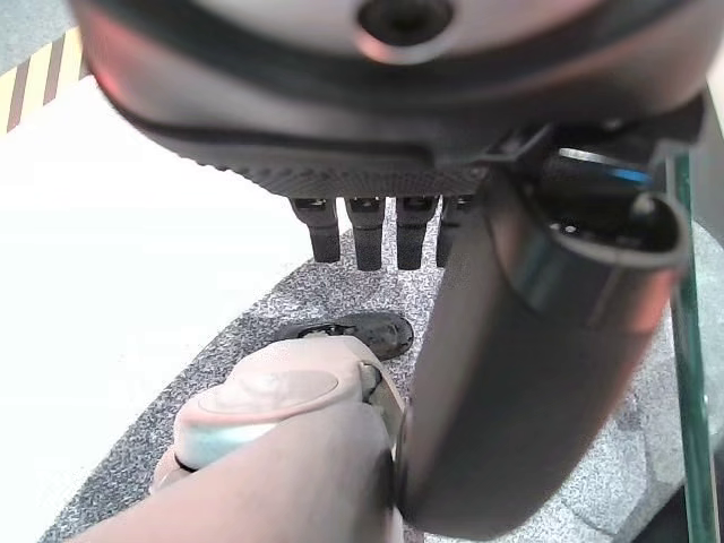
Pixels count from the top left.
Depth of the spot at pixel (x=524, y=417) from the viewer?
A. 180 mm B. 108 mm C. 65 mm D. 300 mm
C
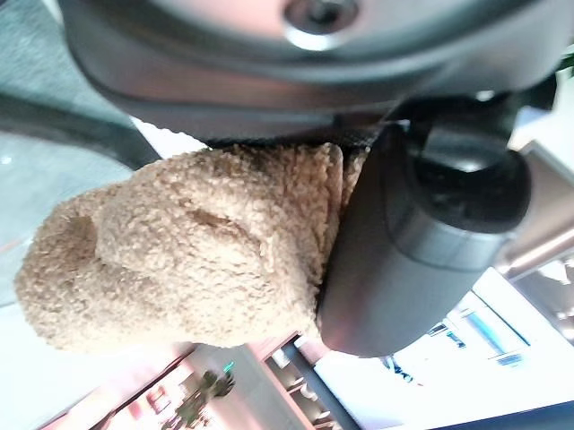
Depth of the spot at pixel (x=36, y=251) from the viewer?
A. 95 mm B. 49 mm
A
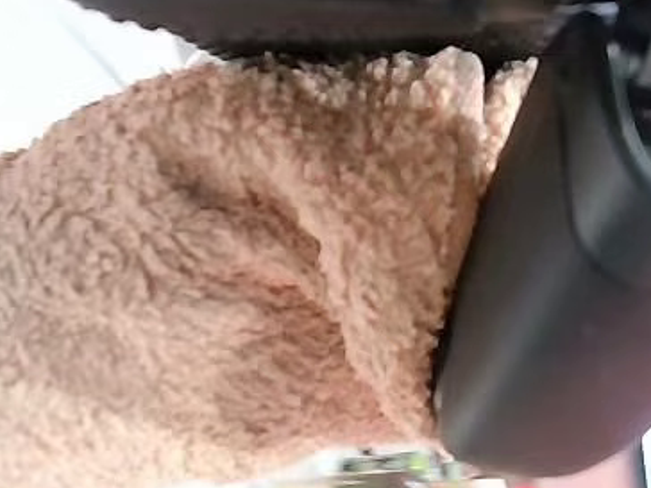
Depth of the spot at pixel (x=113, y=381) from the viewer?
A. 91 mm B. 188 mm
A
